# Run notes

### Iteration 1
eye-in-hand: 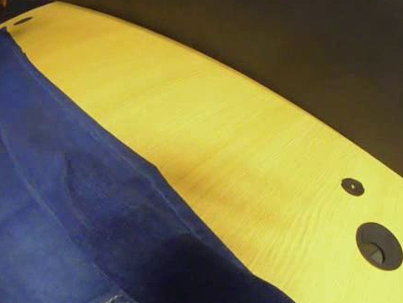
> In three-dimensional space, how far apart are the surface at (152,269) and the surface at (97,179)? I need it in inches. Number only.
3.0
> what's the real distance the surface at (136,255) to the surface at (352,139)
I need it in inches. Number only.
11.7

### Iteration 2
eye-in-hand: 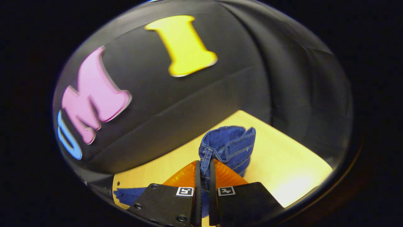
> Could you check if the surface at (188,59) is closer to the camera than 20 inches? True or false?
True.
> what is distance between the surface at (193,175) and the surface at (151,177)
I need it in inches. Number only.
16.2
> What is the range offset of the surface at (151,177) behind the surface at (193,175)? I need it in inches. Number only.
9.4
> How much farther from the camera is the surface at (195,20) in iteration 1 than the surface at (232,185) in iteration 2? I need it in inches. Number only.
12.9

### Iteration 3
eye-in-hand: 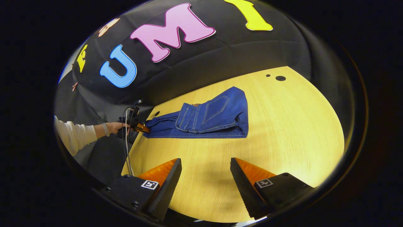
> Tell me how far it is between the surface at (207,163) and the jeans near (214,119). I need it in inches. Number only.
7.2
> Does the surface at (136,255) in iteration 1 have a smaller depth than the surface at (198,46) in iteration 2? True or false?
True.
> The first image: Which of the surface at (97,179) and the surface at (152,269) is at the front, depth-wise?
surface at (152,269)
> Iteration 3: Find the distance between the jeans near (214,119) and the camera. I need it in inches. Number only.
14.9
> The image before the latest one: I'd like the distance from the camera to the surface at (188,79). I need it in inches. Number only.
12.4
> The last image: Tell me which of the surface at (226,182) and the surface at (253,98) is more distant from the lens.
surface at (253,98)
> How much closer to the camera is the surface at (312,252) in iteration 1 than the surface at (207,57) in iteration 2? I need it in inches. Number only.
4.1
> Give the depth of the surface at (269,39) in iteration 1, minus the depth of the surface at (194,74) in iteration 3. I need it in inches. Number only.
-7.8
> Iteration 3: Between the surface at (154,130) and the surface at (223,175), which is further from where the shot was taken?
surface at (154,130)
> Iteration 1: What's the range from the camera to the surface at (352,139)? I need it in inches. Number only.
13.2
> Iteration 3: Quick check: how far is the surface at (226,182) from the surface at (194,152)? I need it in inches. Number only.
6.6
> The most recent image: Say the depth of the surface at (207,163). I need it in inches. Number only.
10.9
